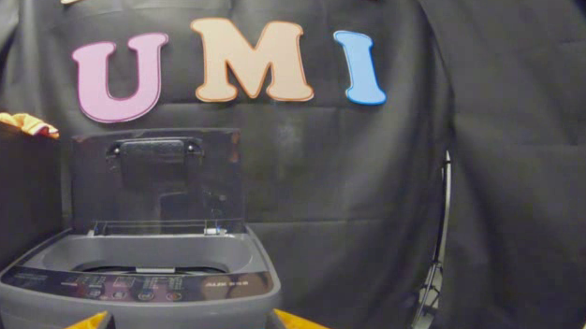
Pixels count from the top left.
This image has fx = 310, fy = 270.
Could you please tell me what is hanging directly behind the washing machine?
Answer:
A black cloth backdrop is hanging behind the washing machine.
For this image, is the camera closer to the spot at (214, 117) or not, when compared with the dark control panel at (141, 282)?
Answer:
no
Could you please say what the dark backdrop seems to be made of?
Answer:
Fabric
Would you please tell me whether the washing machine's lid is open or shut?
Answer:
It is open.
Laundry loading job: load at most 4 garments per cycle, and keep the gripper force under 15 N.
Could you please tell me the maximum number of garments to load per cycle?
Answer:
4 garments
